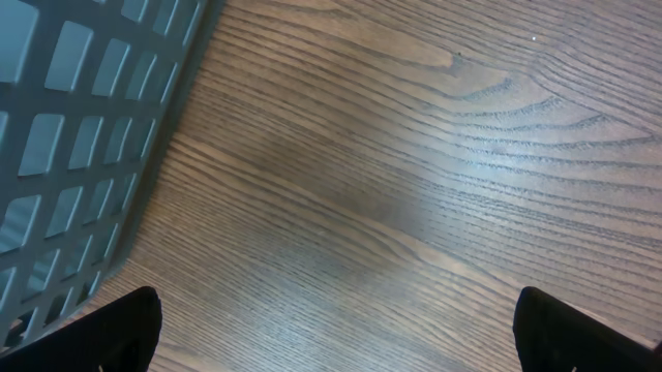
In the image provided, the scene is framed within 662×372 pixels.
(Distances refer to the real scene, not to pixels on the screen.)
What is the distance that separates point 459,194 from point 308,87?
12.9 centimetres

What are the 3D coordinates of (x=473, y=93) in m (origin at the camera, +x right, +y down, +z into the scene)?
(0.094, -0.063, 0.223)

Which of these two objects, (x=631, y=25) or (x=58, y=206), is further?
(x=631, y=25)

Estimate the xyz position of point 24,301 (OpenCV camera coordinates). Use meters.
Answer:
(-0.150, 0.056, 0.162)

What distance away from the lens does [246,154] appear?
248 millimetres

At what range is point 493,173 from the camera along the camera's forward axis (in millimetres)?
228

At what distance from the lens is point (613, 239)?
0.730 ft

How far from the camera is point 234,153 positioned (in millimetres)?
249

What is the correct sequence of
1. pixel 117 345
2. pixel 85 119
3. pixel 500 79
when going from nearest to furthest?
pixel 117 345 < pixel 85 119 < pixel 500 79

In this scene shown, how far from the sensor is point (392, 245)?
24.2 cm

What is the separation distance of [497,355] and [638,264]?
0.113 meters

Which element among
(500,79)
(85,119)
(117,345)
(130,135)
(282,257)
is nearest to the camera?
(117,345)

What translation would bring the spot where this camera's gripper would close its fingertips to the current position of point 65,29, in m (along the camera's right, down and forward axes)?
(-0.097, -0.091, 0.026)

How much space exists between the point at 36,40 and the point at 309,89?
0.151 meters

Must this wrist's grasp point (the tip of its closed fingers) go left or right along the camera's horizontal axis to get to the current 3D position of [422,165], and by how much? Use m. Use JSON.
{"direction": "right", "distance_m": 0.063}

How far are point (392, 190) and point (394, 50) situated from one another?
0.096 meters

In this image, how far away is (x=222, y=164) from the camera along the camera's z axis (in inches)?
9.90

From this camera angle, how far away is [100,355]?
75 mm

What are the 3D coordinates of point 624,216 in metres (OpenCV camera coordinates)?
(0.193, 0.020, 0.220)

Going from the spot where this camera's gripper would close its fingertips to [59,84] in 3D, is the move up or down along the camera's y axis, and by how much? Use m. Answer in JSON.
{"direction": "up", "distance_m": 0.074}

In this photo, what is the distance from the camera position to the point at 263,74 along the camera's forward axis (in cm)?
24.0

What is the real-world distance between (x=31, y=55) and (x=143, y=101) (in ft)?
0.245

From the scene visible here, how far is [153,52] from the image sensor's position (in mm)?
179

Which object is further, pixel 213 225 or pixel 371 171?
pixel 213 225

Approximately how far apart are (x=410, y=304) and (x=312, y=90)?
17.0 centimetres

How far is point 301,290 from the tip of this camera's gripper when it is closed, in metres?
0.168

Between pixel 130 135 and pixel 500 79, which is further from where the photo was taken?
pixel 500 79
